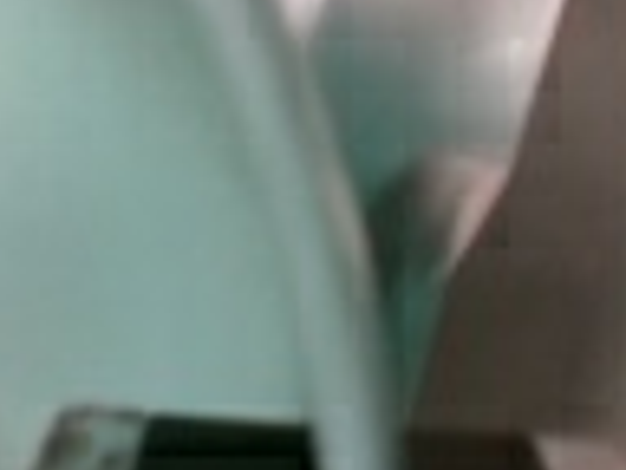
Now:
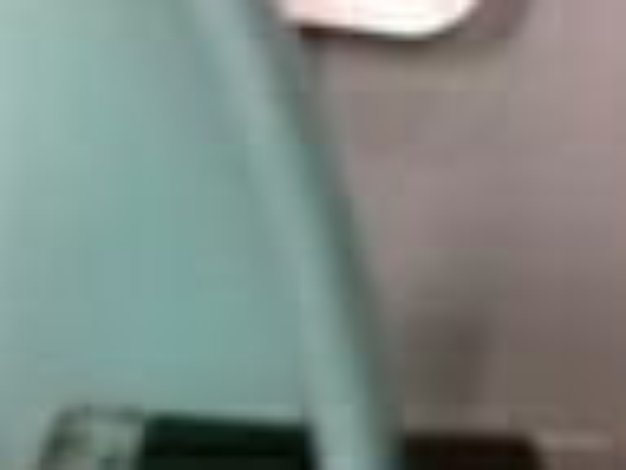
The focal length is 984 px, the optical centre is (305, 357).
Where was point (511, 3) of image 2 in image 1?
out of view
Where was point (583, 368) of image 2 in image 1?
out of view
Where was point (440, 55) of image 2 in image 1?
out of view
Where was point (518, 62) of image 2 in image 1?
out of view
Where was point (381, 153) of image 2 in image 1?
out of view
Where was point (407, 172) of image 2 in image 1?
out of view
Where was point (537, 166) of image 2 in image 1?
out of view
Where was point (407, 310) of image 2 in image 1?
out of view
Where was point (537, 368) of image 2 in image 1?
out of view
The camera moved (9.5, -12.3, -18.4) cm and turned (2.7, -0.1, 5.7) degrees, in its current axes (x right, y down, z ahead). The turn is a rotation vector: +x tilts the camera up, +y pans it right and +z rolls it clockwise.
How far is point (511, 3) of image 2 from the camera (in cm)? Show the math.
Match in image 1: out of view, so can't triangulate
Depth by eye ≈ 29.2 cm
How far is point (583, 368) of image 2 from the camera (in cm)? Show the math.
Match in image 1: out of view, so can't triangulate
Depth by eye ≈ 29.3 cm
